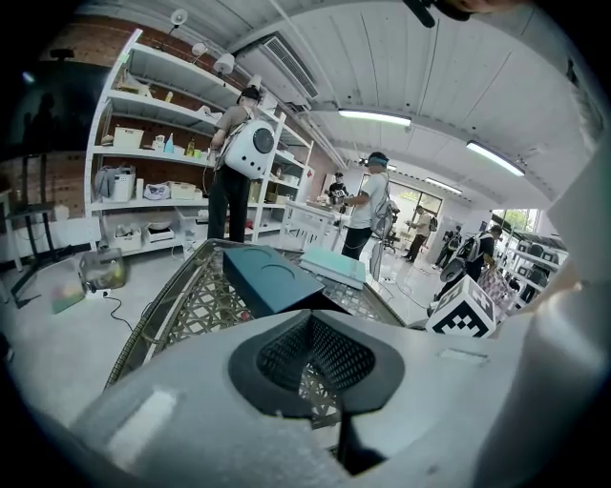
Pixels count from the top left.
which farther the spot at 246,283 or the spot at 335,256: the spot at 335,256
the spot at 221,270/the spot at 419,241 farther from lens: the spot at 419,241
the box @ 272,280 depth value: 0.29 metres
